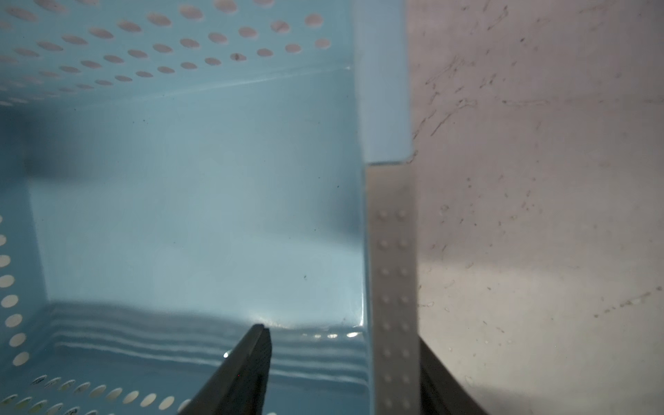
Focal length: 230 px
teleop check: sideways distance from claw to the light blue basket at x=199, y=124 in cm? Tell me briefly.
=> Maybe 8.5 centimetres to the left.
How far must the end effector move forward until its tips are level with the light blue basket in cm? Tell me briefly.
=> Estimated 9.3 centimetres.
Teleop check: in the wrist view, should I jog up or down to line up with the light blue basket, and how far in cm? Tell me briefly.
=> 6.2 centimetres up relative to the gripper axis.
